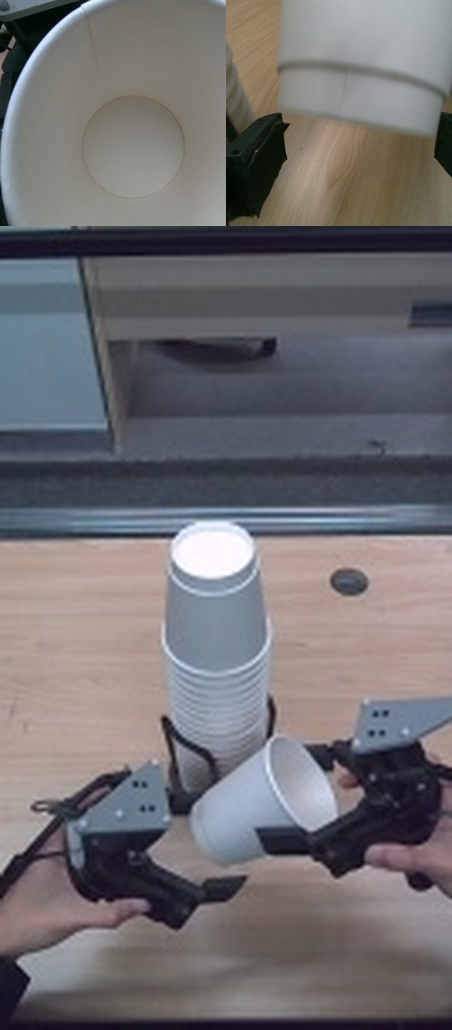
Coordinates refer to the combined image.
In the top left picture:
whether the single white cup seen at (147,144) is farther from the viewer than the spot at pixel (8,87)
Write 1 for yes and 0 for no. 0
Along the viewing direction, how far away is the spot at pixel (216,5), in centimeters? 7 centimeters
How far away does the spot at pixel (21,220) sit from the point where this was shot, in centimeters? 6 centimeters
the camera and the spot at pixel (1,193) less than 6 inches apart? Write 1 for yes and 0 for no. 1
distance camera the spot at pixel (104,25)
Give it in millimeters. 73 millimeters
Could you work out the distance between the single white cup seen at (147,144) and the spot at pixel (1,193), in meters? 0.08 meters
